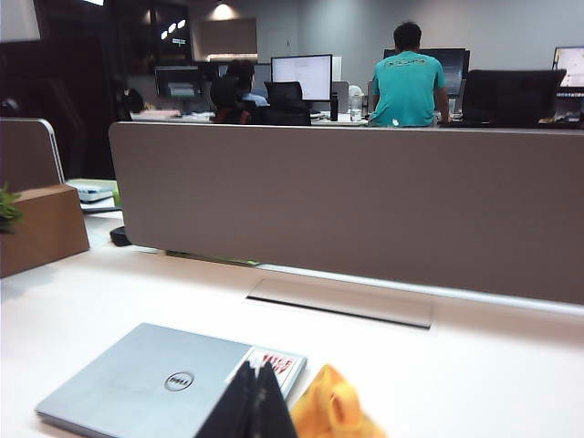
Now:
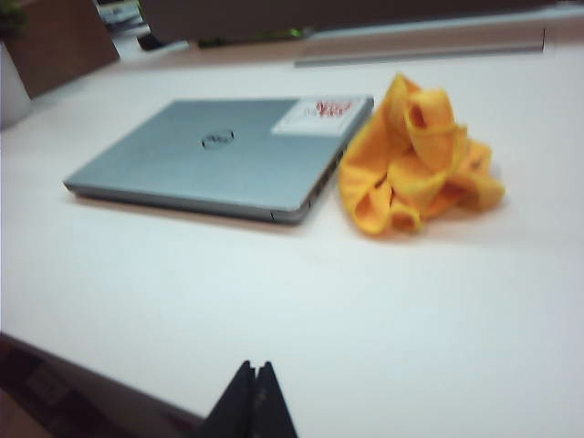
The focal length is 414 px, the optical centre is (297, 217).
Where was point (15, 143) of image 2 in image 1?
out of view
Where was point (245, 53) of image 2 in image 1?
[206, 272]
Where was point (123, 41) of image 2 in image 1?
[94, 226]
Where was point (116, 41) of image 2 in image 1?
[88, 226]
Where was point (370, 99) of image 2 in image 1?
[305, 359]
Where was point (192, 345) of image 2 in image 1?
out of view
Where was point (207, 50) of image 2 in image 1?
[172, 259]
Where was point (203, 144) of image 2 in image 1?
[166, 385]
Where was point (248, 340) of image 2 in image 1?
out of view
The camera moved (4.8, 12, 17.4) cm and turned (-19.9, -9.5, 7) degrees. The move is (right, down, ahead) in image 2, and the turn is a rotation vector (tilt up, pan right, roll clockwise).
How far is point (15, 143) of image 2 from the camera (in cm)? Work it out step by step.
In image 1: out of view, so can't triangulate
Estimated depth ≈ 71.0 cm
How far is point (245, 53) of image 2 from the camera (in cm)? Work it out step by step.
In image 1: (206, 272)
Lens distortion: small
Without the rotation = (206, 272) rotated by (19.9, 9.5, -7) degrees = (274, 133)
Shift in y = 133 - 53 = 80 px
Pixels from centre = 133 - 217 = -84 px
Depth = (focal length × move down - pixels from centre × move ahead) / shift = (414 × 12 - (-84) × 17.4) / 80 = (4968 - (-1461.6)) / 80 = 6429.6 / 80 = 80.4 cm
